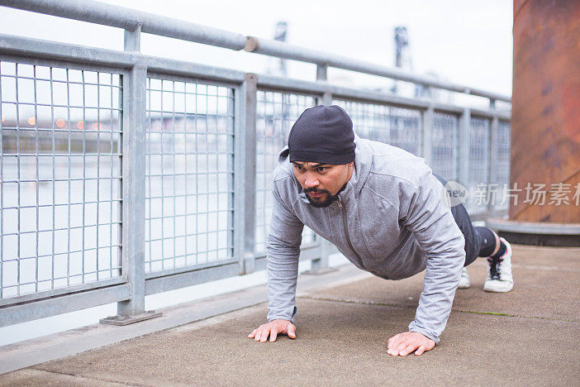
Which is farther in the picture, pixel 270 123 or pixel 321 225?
pixel 270 123

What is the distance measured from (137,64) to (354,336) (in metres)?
1.59

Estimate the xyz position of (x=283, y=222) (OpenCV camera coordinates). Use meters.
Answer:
(-0.03, 0.12, 2.86)

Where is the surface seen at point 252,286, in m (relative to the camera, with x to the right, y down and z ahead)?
(-0.24, 0.58, 4.19)

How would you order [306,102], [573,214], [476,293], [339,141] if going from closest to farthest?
[339,141]
[476,293]
[306,102]
[573,214]

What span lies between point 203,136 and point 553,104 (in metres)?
3.62

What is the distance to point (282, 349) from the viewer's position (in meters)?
2.71

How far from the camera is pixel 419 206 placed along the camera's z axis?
2.56 m

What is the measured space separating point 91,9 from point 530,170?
14.6 ft

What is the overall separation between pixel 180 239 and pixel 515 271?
240 centimetres

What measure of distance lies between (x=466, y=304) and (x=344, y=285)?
2.89 ft

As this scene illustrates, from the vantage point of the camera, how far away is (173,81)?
339cm

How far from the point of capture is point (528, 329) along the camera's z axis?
3.01 m

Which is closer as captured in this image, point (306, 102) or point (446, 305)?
point (446, 305)

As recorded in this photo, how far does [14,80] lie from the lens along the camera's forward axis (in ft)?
8.58

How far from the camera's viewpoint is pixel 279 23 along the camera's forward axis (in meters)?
41.5

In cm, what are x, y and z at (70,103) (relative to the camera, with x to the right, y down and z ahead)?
(-93, -38, 285)

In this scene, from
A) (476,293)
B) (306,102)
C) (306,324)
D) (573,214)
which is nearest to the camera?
(306,324)

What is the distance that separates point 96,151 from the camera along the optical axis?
3.05m

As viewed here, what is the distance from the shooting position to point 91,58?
2870mm

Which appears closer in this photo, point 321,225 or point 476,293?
point 321,225

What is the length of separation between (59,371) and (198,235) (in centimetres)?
132

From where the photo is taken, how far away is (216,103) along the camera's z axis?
12.2 feet
